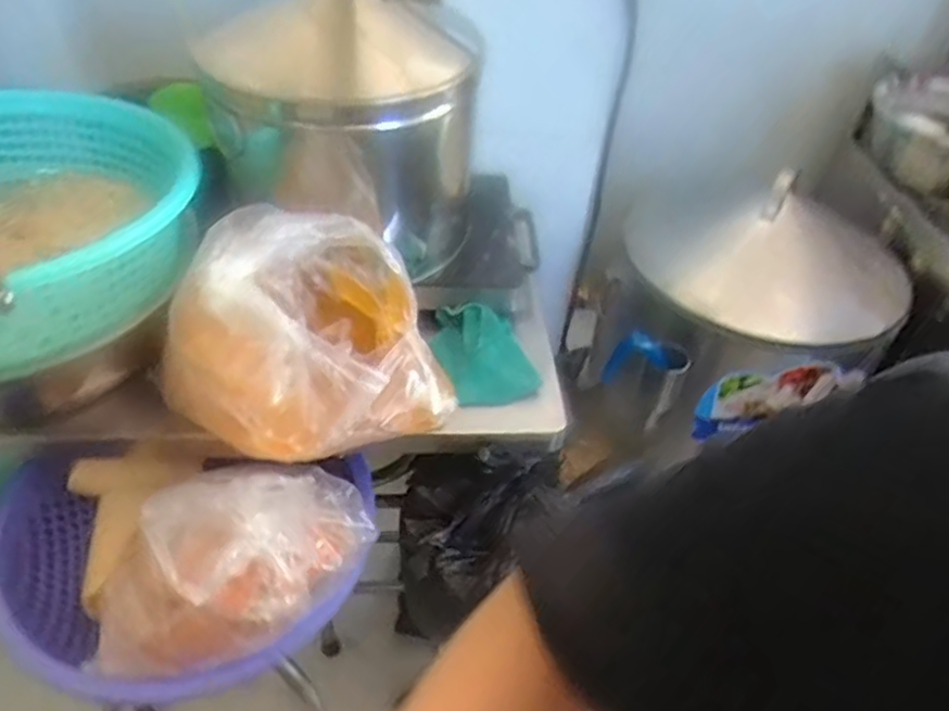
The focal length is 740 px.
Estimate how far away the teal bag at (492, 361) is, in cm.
95.7
